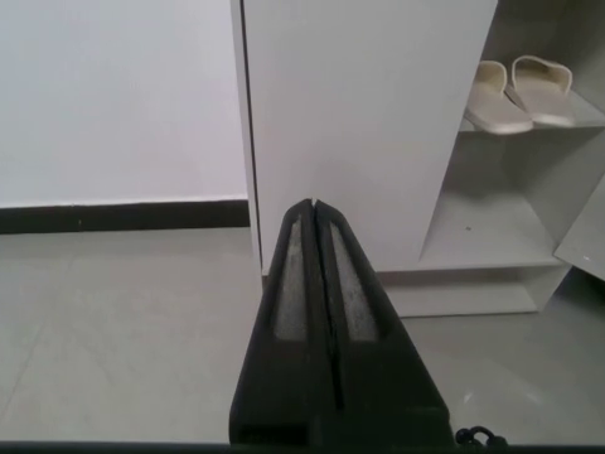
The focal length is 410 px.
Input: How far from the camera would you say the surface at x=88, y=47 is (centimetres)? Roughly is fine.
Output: 55 centimeters.
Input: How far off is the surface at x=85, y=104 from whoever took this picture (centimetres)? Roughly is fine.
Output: 60 centimeters.
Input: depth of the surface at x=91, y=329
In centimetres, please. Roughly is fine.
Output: 61 centimeters.
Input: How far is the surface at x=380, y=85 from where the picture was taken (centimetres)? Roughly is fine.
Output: 38 centimeters.
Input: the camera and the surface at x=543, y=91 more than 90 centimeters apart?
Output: Nope.
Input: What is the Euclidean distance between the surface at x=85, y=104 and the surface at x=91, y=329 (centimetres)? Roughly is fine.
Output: 34 centimeters.
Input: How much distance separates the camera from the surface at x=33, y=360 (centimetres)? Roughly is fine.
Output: 57 centimeters.
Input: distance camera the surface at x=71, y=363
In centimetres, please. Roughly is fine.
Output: 57 centimeters.
